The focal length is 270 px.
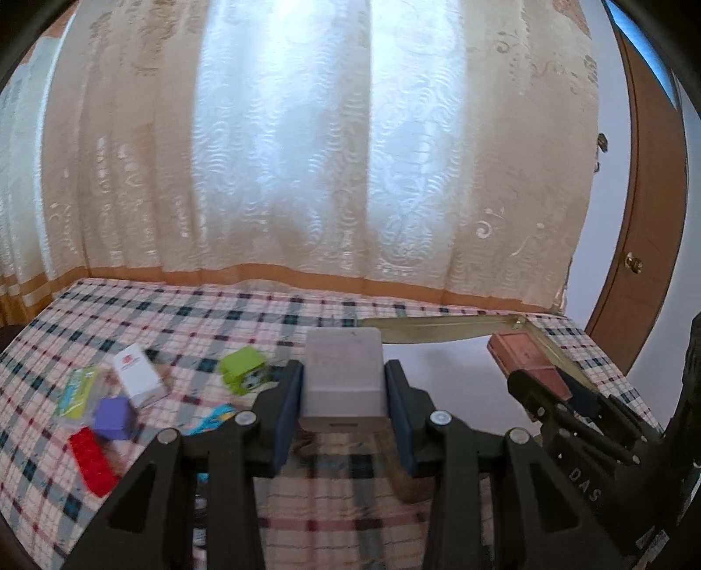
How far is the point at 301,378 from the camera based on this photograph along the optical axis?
4.30 inches

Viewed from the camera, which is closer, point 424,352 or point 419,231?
point 424,352

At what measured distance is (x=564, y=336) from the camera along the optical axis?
1.378 feet

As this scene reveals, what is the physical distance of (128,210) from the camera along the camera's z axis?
34.5cm

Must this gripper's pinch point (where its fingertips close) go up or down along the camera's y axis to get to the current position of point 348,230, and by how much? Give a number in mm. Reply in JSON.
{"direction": "up", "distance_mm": 139}

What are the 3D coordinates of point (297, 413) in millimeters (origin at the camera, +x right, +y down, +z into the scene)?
(-18, 44, 97)

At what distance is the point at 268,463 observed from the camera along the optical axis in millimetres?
61

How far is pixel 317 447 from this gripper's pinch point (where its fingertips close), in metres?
0.12

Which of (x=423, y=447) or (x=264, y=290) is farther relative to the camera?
(x=264, y=290)

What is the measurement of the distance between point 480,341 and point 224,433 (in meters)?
0.38

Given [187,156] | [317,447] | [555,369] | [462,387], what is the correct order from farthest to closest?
[187,156] > [462,387] > [317,447] > [555,369]

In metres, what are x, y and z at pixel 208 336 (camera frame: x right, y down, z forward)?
(-0.176, 0.047, 0.319)

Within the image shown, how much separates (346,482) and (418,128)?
42.6 centimetres

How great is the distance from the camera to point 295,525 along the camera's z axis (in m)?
0.14

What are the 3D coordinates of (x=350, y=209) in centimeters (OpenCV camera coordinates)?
(1.1, -13.2, 37.5)

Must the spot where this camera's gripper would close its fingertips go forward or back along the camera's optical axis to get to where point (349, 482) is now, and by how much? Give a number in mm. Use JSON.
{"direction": "forward", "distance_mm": 51}

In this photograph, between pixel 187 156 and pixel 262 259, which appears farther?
pixel 262 259

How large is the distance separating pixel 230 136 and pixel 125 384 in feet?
1.14

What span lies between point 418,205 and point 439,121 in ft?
0.44

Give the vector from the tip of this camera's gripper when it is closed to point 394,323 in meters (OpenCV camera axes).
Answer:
(0.063, -0.007, 0.190)

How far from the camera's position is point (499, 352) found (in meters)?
0.17

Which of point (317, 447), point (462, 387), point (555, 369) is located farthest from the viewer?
point (462, 387)

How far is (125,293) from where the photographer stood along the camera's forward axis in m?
0.37

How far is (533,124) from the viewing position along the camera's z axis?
286mm

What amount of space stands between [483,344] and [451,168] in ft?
0.87

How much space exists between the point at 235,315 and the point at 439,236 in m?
0.34

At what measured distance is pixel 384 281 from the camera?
45.6 cm
